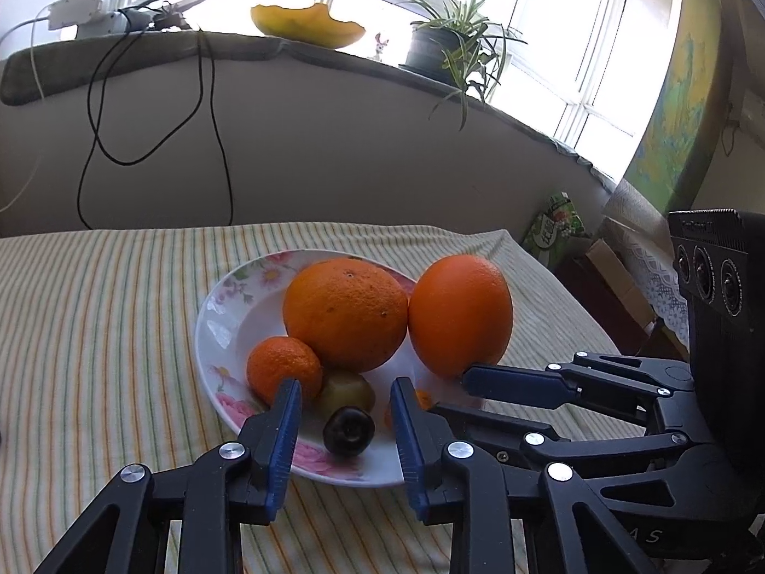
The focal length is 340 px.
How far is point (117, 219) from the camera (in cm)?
40.8
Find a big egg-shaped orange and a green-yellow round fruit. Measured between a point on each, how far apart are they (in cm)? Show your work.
Big egg-shaped orange: at (460, 315), depth ≈ 16.8 cm
Green-yellow round fruit: at (345, 392), depth ≈ 16.6 cm
Offset across the image ≈ 7.1 cm
Depth offset = 16.8 − 16.6 = 0.2 cm
Straight-line distance = √(offset across the image² + depth offset²) = √(7.1² + 0.2²) = 7.1 cm
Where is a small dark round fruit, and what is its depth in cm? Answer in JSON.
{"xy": [349, 430], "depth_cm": 13.9}
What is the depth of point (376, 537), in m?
0.133
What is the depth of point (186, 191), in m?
0.436
